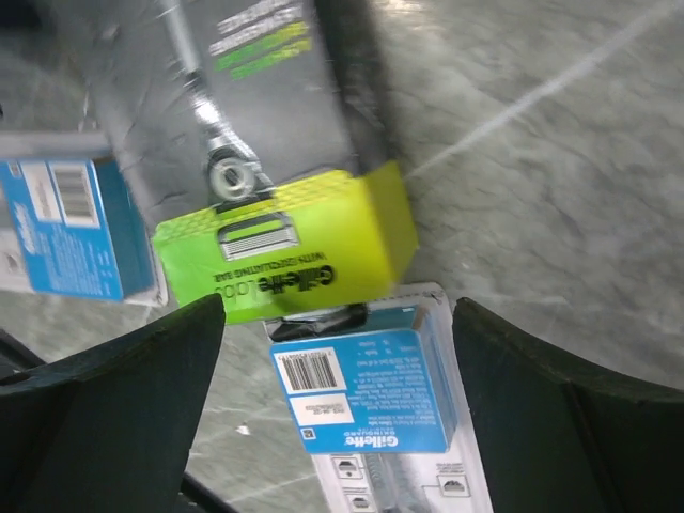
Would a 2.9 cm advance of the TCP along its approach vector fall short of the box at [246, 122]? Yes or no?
Yes

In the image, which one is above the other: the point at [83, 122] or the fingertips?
The point at [83, 122] appears above the fingertips in the image.

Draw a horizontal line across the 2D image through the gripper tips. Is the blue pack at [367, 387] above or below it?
The blue pack at [367, 387] appears below the gripper tips in the 2D image.

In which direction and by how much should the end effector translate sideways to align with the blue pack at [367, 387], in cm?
The left/right gap between the gripper fingers and the blue pack at [367, 387] measures 1.4 cm to the right.

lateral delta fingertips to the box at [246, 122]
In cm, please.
The left/right displacement of the box at [246, 122] relative to the tool tip is 3.1 cm to the left.

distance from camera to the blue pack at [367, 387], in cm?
The distance from the camera to the blue pack at [367, 387] is 20.7 cm.

